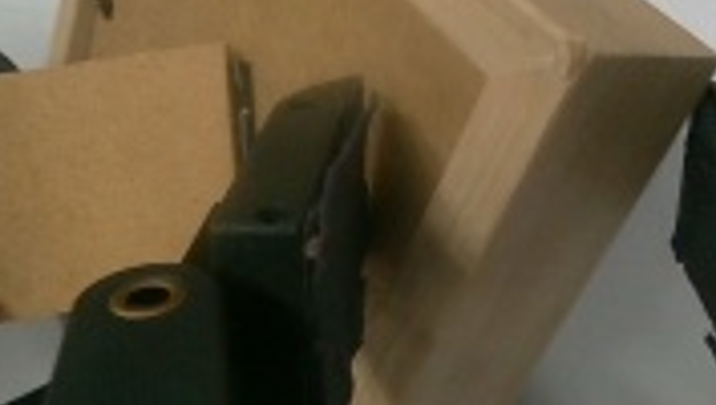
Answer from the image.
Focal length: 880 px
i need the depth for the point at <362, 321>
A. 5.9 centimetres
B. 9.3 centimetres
B.

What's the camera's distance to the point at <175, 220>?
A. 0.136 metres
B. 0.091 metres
A.

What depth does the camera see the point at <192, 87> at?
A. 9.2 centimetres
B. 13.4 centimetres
B.

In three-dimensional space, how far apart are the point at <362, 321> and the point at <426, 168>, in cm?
1.7 centimetres.

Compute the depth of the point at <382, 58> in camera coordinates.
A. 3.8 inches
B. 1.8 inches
A.

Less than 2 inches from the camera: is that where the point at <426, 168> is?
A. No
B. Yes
A.

